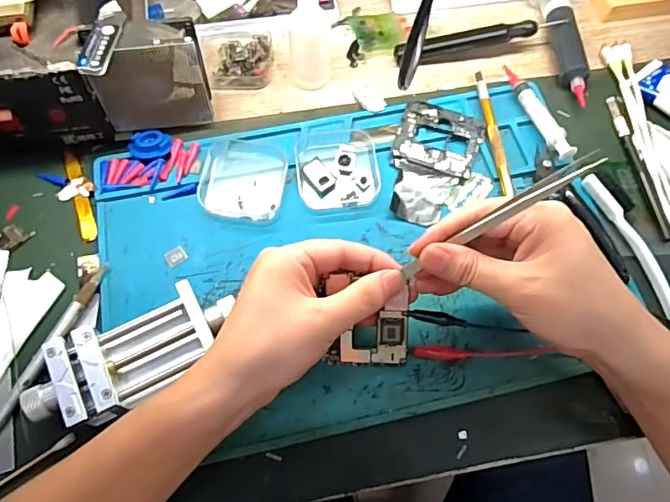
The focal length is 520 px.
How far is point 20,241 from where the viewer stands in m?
0.385

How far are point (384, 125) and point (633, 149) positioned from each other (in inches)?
8.07

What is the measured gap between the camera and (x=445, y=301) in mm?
368

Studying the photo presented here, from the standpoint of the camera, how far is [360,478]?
318mm

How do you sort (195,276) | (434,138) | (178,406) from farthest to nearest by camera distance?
(434,138), (195,276), (178,406)

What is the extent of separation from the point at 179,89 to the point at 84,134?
81 millimetres

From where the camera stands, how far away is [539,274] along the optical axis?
11.00 inches

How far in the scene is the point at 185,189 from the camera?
40.4 cm

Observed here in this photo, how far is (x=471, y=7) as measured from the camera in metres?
0.508

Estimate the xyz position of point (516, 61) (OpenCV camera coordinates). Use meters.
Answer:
(0.166, -0.173, 0.474)

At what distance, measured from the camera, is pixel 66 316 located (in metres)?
0.353

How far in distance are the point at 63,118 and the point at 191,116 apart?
95 millimetres

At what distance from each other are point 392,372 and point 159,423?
0.152 metres

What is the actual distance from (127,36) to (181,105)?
0.232 ft

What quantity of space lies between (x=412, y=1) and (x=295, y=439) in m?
0.411

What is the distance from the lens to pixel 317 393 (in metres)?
0.339

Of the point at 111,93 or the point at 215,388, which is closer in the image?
the point at 215,388

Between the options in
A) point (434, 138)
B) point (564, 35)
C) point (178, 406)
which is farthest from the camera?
point (564, 35)

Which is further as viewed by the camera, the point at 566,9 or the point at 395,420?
the point at 566,9

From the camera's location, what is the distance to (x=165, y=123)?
1.391ft

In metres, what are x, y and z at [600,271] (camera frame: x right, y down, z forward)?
(0.143, 0.011, 0.277)

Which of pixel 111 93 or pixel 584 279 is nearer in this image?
pixel 584 279

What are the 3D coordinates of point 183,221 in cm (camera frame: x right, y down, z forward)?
(-11.5, -2.2, 39.3)
